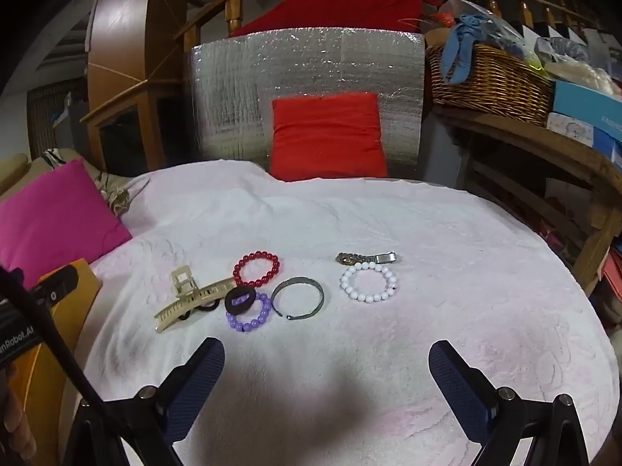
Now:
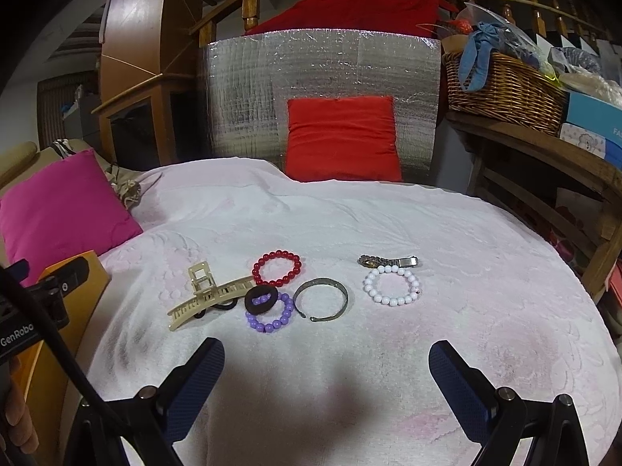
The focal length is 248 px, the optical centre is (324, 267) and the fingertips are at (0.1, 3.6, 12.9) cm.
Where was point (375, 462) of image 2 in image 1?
[349, 457]
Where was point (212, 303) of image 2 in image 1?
[195, 305]
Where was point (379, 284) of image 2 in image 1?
[355, 282]
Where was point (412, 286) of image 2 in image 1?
[389, 282]
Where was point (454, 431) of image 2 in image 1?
[430, 427]
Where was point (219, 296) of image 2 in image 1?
[201, 298]
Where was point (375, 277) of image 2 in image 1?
[352, 274]
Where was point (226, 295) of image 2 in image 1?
[208, 296]
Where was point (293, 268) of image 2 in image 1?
[272, 268]
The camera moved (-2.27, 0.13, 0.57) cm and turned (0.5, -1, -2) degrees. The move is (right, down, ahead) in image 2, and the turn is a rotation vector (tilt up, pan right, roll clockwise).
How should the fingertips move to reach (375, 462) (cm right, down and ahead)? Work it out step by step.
Match in image 1: (349, 457)
Lens distortion: too large to triangulate
Depth by eye ~ 14.3 cm
Right of the camera ~ 3.9 cm
Down from the camera ~ 15.0 cm
Offset = (right, down, depth) - fingertips = (3.9, 15.0, 14.3) - (0.1, 3.6, 12.9) = (3.8, 11.4, 1.4) cm
Is that point where the fingertips would close? no
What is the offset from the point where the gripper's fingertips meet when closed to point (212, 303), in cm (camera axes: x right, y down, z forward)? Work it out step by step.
Match in image 1: (195, 305)
Lens distortion: too large to triangulate
Depth by eye ~ 26.7 cm
Right of the camera ~ -13.2 cm
Down from the camera ~ 4.2 cm
Offset = (right, down, depth) - fingertips = (-13.2, 4.2, 26.7) - (0.1, 3.6, 12.9) = (-13.3, 0.6, 13.8) cm
Is that point where the fingertips would close? no
